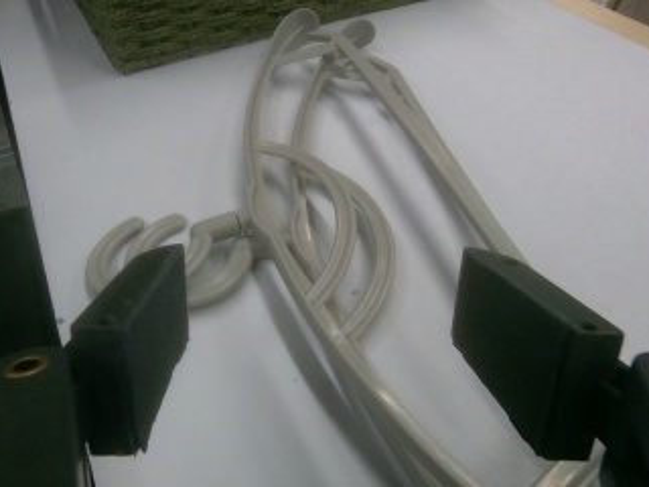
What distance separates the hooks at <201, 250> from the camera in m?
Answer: That's 0.208 metres.
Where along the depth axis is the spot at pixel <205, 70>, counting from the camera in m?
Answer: I'd estimate 0.333 metres.
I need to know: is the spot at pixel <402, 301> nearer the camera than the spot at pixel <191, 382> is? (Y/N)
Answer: N.
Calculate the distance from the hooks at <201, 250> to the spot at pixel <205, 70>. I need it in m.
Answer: Roughly 0.188 metres.
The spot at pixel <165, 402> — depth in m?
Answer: Depth: 0.177 metres.
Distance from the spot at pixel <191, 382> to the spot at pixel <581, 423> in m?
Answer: Roughly 0.149 metres.
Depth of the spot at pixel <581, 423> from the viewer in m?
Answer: Roughly 0.076 metres from the viewpoint.
